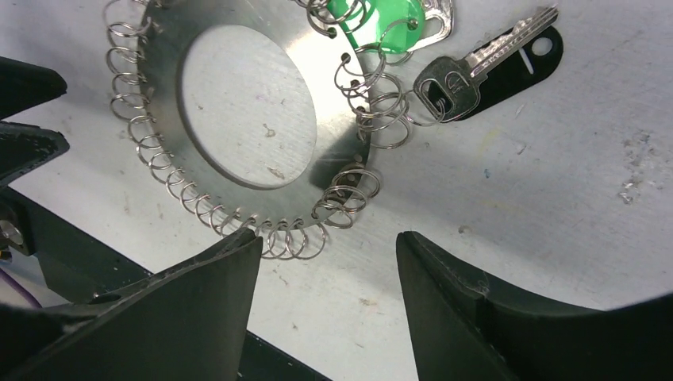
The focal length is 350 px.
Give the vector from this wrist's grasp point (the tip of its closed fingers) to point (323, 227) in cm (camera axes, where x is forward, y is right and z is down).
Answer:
(4.9, -0.3, 0.3)

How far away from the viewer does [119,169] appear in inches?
9.71

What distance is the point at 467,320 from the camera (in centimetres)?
7.3

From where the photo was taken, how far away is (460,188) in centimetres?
15.6

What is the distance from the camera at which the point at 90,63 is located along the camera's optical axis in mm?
208

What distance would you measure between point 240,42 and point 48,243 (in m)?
0.331

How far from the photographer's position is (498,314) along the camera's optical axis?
59 mm

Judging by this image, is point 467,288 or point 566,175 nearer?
point 467,288

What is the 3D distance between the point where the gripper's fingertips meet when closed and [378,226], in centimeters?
4.3

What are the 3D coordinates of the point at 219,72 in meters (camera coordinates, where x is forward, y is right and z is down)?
(0.176, -0.059, -0.060)

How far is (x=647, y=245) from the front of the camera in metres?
0.138

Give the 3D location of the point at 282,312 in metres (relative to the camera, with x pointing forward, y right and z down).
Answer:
(0.252, -0.037, 0.090)

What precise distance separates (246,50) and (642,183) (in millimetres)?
175

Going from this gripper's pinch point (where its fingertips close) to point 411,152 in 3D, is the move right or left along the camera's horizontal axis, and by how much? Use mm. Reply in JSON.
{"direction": "right", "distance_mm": 38}

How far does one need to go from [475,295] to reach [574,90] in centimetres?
9.6

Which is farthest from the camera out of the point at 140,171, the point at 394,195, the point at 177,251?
the point at 177,251

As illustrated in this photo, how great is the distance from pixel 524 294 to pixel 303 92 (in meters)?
0.126

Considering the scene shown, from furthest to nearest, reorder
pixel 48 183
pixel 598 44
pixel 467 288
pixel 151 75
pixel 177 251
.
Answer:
pixel 48 183 → pixel 177 251 → pixel 151 75 → pixel 598 44 → pixel 467 288

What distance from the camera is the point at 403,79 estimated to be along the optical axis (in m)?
0.144

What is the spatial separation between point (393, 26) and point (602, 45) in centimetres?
7.2

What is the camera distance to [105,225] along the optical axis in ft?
0.949

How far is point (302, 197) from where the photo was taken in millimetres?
193

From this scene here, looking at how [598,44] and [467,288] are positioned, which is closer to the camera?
[467,288]

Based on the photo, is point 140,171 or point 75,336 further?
point 140,171

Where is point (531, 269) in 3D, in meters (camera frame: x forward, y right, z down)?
(0.161, 0.093, 0.038)

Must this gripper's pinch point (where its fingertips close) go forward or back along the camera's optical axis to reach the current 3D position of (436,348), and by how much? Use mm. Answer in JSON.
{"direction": "back", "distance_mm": 55}

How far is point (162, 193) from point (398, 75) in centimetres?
18.3
